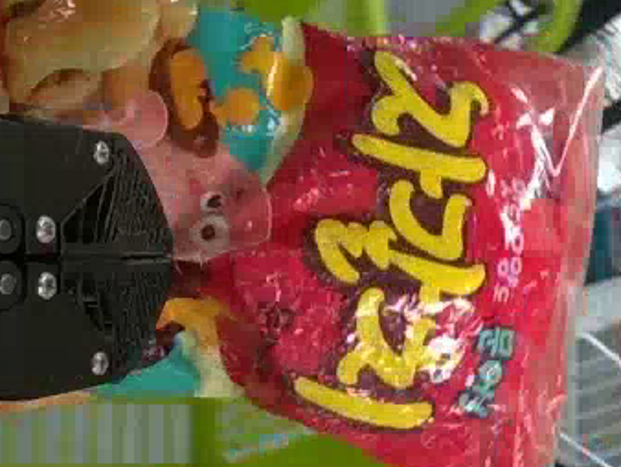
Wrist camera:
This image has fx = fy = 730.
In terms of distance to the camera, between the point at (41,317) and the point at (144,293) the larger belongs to the point at (144,293).
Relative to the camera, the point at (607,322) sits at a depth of 31.9 centimetres.
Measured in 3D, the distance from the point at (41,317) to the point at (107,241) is 2.5 centimetres.
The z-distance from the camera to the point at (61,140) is 14.5 centimetres.
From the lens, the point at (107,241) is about 15.8 centimetres away.
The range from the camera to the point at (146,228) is 16.9 centimetres.
